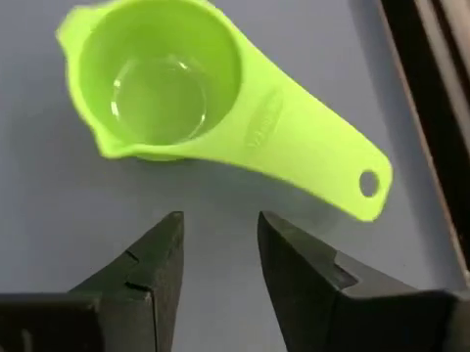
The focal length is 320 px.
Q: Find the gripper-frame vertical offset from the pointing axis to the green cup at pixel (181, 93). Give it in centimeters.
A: 4.0 centimeters up
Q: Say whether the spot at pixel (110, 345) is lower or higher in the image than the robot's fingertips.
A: lower
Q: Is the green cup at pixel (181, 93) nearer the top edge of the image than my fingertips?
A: yes
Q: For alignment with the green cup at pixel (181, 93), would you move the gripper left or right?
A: left
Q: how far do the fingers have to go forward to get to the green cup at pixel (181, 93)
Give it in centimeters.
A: 4.6 centimeters
